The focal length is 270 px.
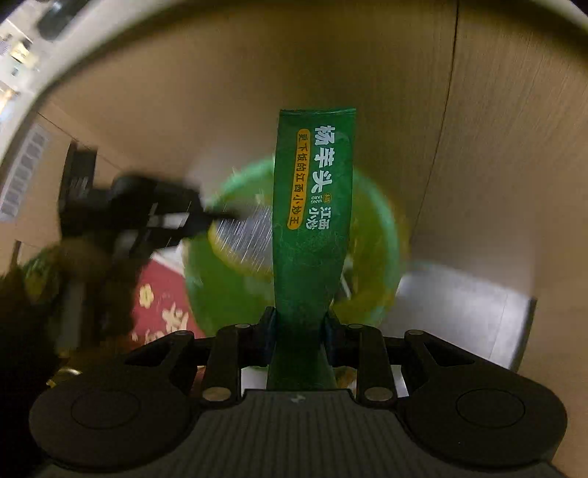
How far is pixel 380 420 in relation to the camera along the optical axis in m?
0.05

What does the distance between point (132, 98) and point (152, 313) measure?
901mm

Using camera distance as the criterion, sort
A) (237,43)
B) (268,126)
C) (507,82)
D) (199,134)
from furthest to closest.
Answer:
1. (199,134)
2. (268,126)
3. (237,43)
4. (507,82)

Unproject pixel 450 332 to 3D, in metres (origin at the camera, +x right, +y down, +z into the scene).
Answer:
(0.415, 0.229, 0.645)

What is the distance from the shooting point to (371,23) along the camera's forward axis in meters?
0.15

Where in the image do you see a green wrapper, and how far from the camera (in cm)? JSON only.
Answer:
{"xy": [312, 206], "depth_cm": 12.6}

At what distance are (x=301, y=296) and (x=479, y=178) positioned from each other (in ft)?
0.97

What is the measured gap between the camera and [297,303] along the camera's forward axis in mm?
122

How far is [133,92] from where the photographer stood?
0.36 metres

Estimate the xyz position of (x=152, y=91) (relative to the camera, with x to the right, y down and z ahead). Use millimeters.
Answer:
(-236, -253, 346)

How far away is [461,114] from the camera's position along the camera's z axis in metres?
0.20

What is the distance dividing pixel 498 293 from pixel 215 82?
0.82 metres

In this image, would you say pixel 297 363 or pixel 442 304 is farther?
pixel 442 304

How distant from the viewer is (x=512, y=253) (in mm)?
412

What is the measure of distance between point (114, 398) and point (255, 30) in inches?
11.10

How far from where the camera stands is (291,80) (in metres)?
0.26

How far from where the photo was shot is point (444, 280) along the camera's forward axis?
2.205 feet

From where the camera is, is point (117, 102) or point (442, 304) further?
point (442, 304)
